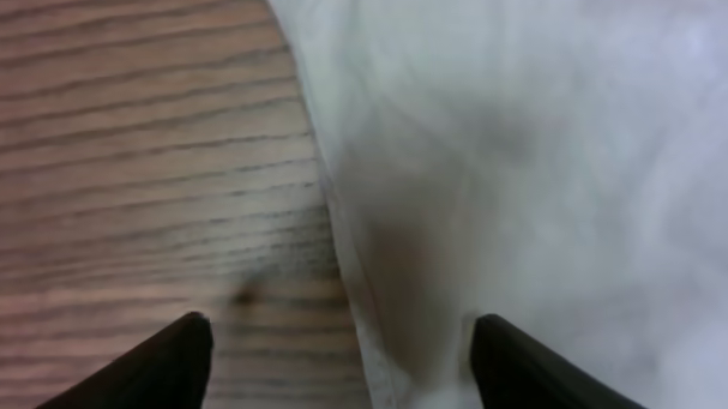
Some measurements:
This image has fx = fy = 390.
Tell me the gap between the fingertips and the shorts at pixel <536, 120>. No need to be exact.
4 in

